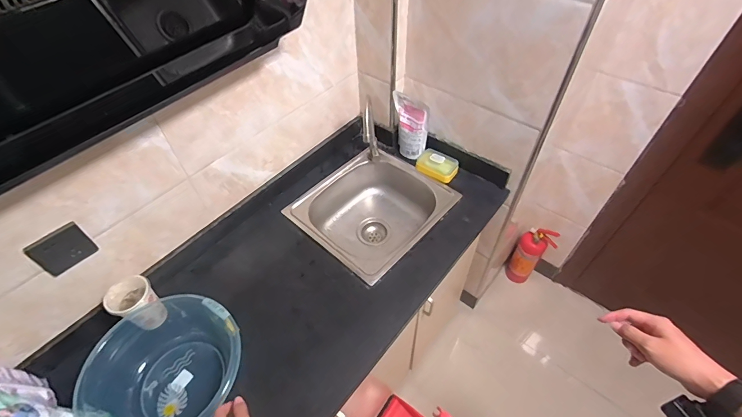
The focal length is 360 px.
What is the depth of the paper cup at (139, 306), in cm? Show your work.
Opposite edges: (120, 280), (152, 329)
Real span ~ 13.0 cm
Span in pixels = sqrt((152 - 120)**2 + (329 - 280)**2) = 59 px
Distance = focal length * real span / span in pixels = 360 * 13.0 / 59 = 79.3 cm
